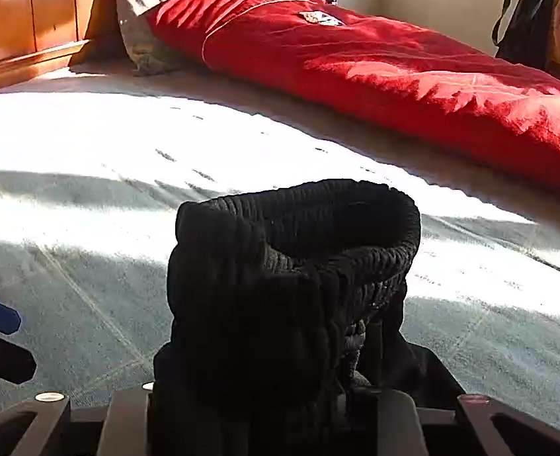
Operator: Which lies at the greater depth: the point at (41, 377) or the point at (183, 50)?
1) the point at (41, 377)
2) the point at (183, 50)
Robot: 2) the point at (183, 50)
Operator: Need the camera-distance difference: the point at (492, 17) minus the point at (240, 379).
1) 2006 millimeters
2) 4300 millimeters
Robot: 1) 2006 millimeters
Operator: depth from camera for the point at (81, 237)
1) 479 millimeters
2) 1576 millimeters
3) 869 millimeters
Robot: 1) 479 millimeters
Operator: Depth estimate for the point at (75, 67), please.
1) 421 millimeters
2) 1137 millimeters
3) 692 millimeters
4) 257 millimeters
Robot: 2) 1137 millimeters
